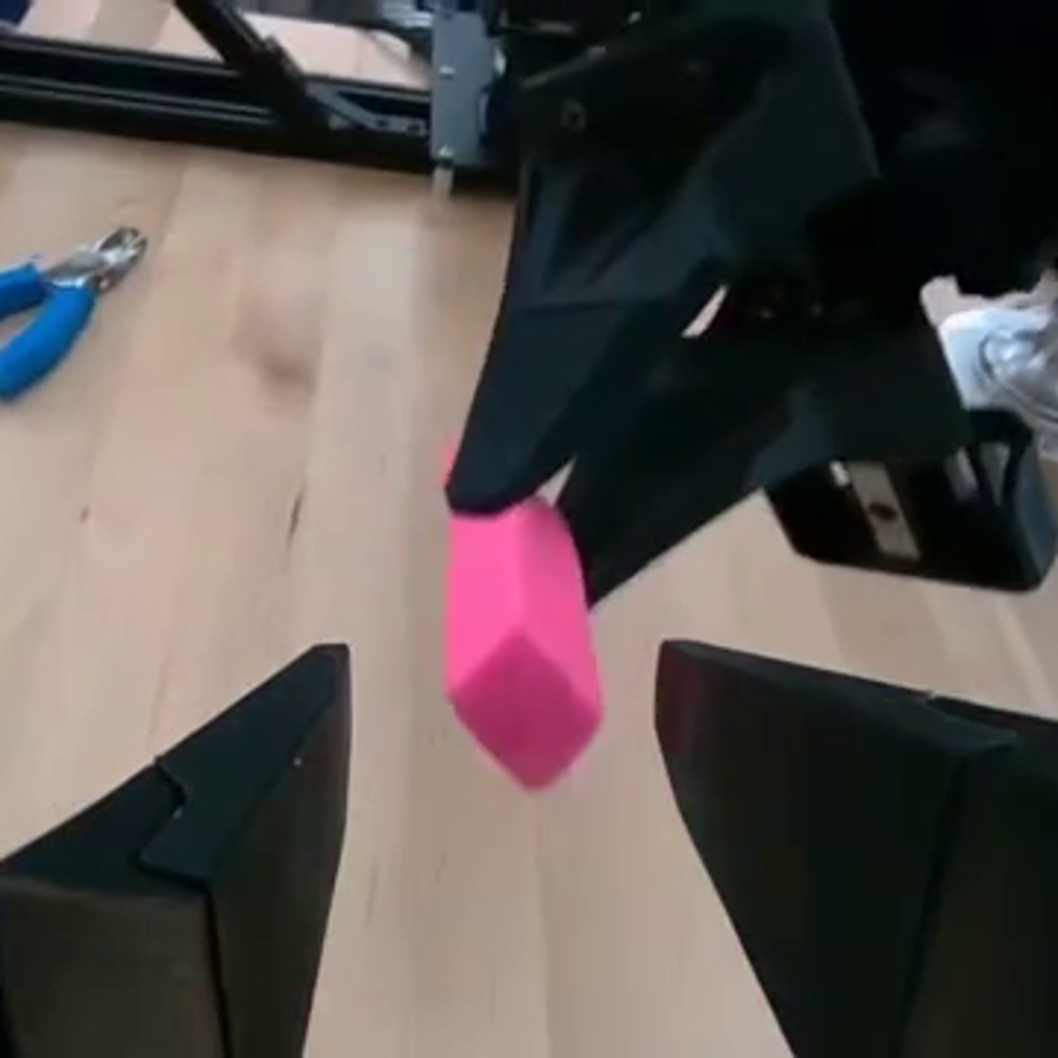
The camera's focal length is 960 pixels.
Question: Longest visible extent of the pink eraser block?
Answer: approx. 0.036 m

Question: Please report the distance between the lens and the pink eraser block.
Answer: approx. 0.112 m

